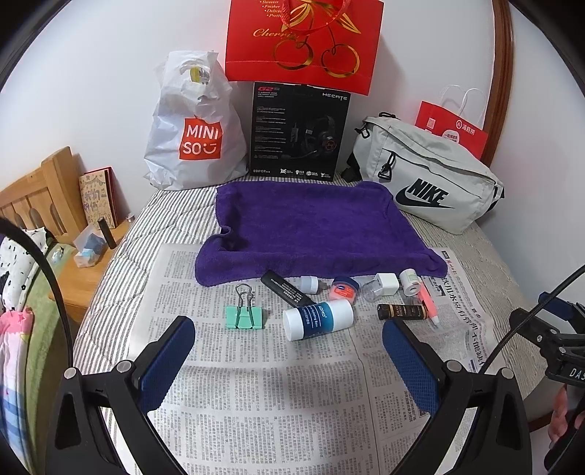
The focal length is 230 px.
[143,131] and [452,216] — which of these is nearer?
[452,216]

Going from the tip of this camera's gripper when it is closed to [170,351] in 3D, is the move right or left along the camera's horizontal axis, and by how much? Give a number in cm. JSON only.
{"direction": "left", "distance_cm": 5.0}

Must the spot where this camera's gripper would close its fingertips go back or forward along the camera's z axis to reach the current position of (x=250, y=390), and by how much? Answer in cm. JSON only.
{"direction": "forward", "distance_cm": 5.9}

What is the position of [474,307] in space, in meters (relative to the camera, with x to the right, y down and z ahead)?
(0.324, 0.094, 0.288)

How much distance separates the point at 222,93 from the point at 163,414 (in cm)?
48.9

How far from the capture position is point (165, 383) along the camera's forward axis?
2.73 inches

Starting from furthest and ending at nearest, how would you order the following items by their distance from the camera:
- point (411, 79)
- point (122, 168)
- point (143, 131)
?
point (122, 168)
point (143, 131)
point (411, 79)

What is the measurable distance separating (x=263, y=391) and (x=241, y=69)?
541mm

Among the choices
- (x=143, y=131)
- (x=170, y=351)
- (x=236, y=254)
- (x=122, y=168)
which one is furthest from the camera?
(x=122, y=168)

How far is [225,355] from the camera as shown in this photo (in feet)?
0.724

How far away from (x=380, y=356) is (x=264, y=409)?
0.144 metres

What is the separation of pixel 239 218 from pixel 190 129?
213 millimetres

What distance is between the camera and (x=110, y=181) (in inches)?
21.90

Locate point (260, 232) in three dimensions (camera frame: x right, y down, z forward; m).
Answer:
(-0.048, -0.035, 0.369)

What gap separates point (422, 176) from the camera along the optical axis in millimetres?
414

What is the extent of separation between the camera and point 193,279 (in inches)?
11.46

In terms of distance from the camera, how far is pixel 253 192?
0.428 metres

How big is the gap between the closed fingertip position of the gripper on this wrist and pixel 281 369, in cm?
12.0

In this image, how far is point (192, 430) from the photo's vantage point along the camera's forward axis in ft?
0.501

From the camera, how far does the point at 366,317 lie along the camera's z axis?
0.275 m

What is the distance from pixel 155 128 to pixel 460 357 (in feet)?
2.206

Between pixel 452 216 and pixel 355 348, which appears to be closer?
pixel 355 348

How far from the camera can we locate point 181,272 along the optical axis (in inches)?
11.64

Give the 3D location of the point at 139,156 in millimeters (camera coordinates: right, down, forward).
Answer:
(-464, -300, 534)

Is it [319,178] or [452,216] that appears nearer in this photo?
[452,216]

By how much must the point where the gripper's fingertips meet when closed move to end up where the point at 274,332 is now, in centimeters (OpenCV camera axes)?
(-1.8, 5.7, 12.0)

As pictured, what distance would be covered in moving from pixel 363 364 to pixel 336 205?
32.3 cm
